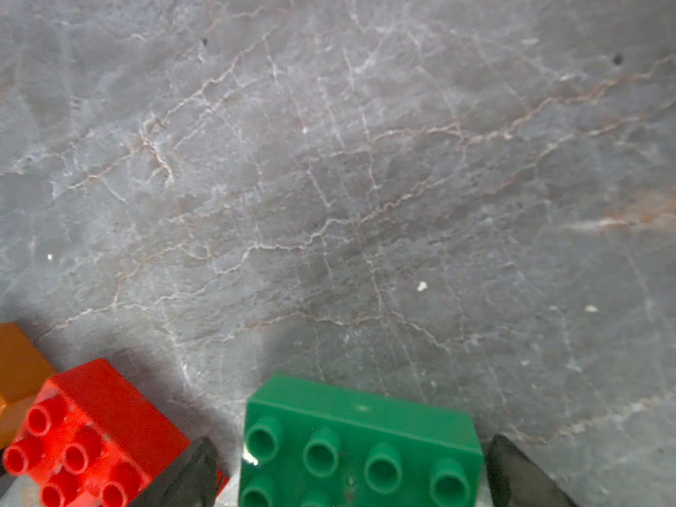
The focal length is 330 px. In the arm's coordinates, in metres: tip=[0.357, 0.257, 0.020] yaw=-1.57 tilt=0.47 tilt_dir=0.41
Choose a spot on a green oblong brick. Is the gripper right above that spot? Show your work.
Green oblong brick: at (360, 470)
Going straight down, the gripper lands at: (354, 451)
Offset right in the image ≈ 0.004 m
Offset up in the image ≈ 0.002 m
Image right, in the arm's axes = (cos(yaw), sin(yaw)) = (cos(-1.57), sin(-1.57)) = (0.001, -1.000)
Image up, in the arm's axes = (-sin(yaw), cos(yaw)) = (1.000, 0.001)
Move = offset right * image right + offset up * image up = 0.004 * (0.001, -1.000) + 0.002 * (1.000, 0.001) = (0.002, -0.004) m
Target = tip + move = (0.357, 0.257) + (0.002, -0.004) = (0.359, 0.253) m
Distance to move = sqrt(0.002^2 + (-0.004)^2) = 0.004 m
Lined up (within 0.02 m)? 0.004 < 0.02, so yes
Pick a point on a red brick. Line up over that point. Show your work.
Red brick: at (88, 454)
Going straight down, the gripper lands at: (354, 451)
Offset right in the image ≈ -0.080 m
Offset up in the image ≈ -0.004 m
Image right, in the arm's axes = (cos(yaw), sin(yaw)) = (cos(-1.57), sin(-1.57)) = (0.001, -1.000)
Image up, in the arm's axes = (-sin(yaw), cos(yaw)) = (1.000, 0.001)
Move = offset right * image right + offset up * image up = -0.080 * (0.001, -1.000) + (-0.004) * (1.000, 0.001) = (-0.004, 0.080) m
Target = tip + move = (0.357, 0.257) + (-0.004, 0.080) = (0.353, 0.337) m
Distance to move = sqrt((-0.004)^2 + 0.080^2) = 0.080 m
Already lined up (within 0.02 m)? 0.080 >= 0.02, so no
